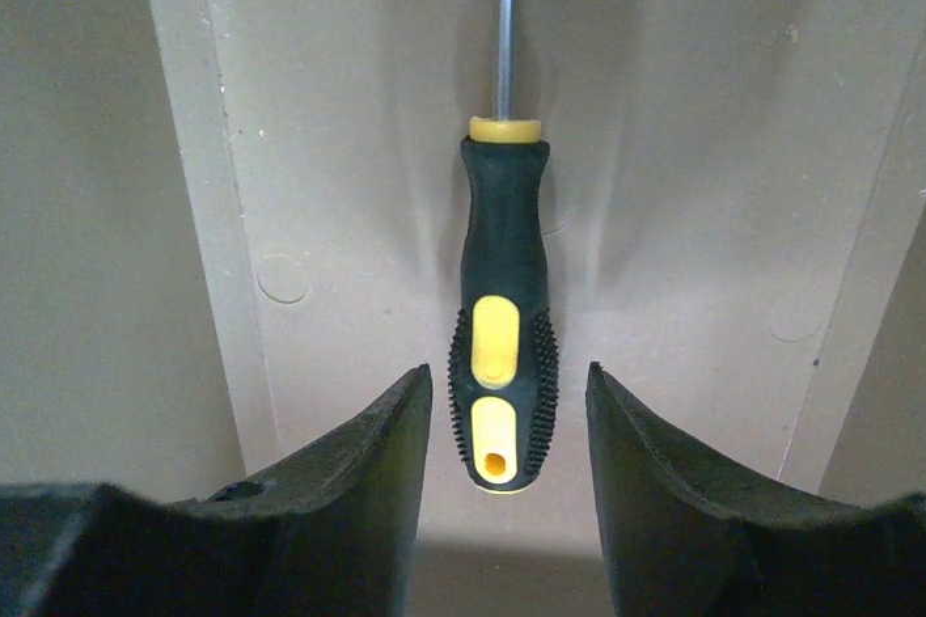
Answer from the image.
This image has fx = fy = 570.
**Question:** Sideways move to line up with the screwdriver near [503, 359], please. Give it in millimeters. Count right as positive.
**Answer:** -1

